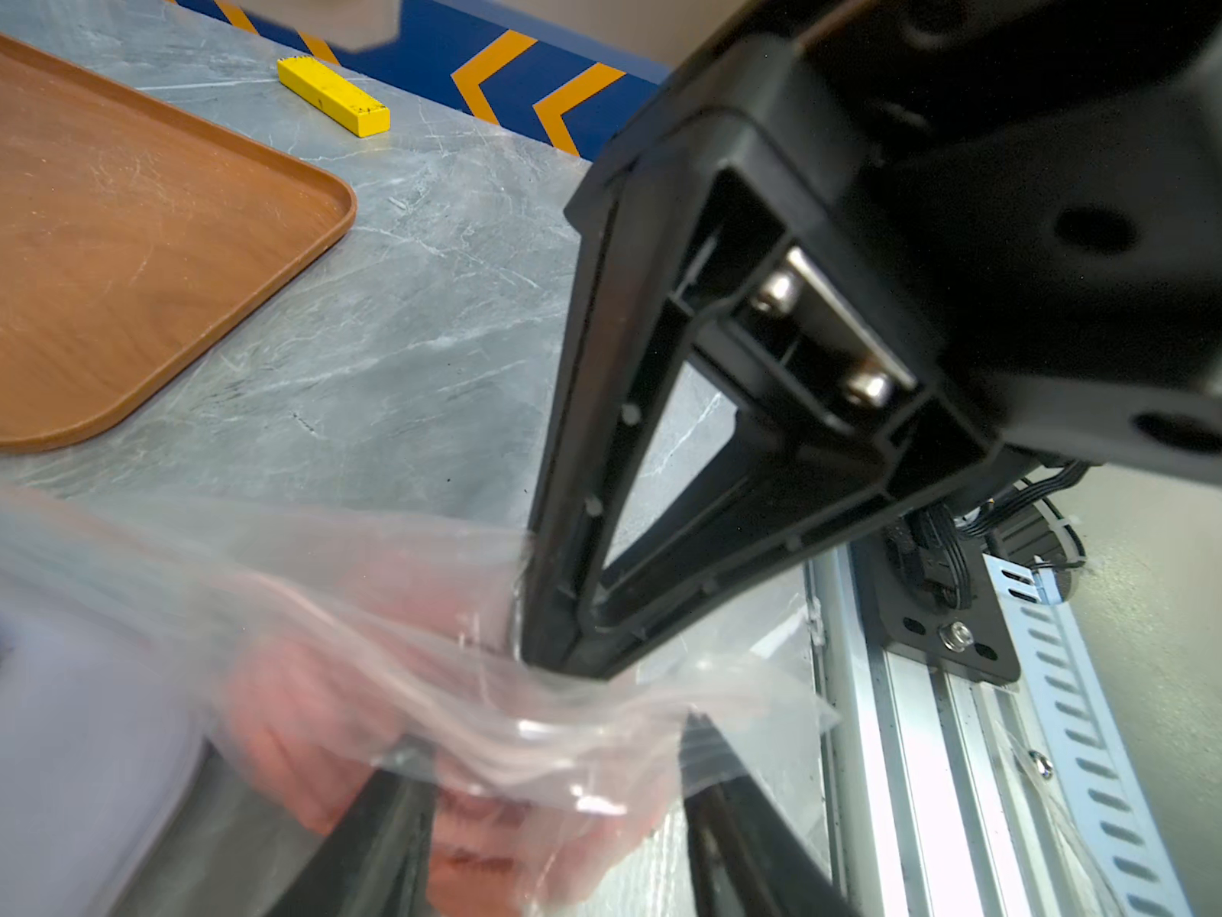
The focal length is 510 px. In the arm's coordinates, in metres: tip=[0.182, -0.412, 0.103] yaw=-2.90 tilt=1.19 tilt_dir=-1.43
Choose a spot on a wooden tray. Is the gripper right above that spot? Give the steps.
Wooden tray: pixel (70, 231)
Where the gripper would land: (497, 813)
Offset right in the picture: about -0.229 m
Offset up in the picture: about 0.218 m
Picture right, in the arm's axes = (cos(yaw), sin(yaw)) = (cos(-2.90), sin(-2.90)) = (-0.971, -0.239)
Picture up, in the arm's axes = (-sin(yaw), cos(yaw)) = (0.239, -0.971)
Move = offset right * picture right + offset up * picture up = -0.229 * (-0.971, -0.239) + 0.218 * (0.239, -0.971) = (0.274, -0.157) m
Target = tip + move = (0.182, -0.412) + (0.274, -0.157) = (0.456, -0.569) m
Distance to move = sqrt(0.274^2 + (-0.157)^2) = 0.316 m
Lined up (within 0.02 m)? 0.316 >= 0.02, so no
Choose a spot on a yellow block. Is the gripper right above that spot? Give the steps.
Yellow block: pixel (345, 103)
Where the gripper would land: (497, 813)
Offset right in the picture: about -0.145 m
Offset up in the picture: about 0.397 m
Picture right, in the arm's axes = (cos(yaw), sin(yaw)) = (cos(-2.90), sin(-2.90)) = (-0.971, -0.239)
Picture up, in the arm's axes = (-sin(yaw), cos(yaw)) = (0.239, -0.971)
Move = offset right * picture right + offset up * picture up = -0.145 * (-0.971, -0.239) + 0.397 * (0.239, -0.971) = (0.236, -0.351) m
Target = tip + move = (0.182, -0.412) + (0.236, -0.351) = (0.418, -0.763) m
Distance to move = sqrt(0.236^2 + (-0.351)^2) = 0.423 m
Lined up (within 0.02 m)? 0.423 >= 0.02, so no
